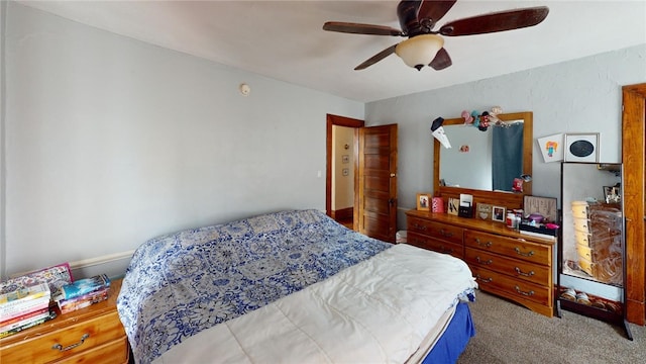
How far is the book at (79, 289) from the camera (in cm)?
158.7
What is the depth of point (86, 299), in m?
1.564
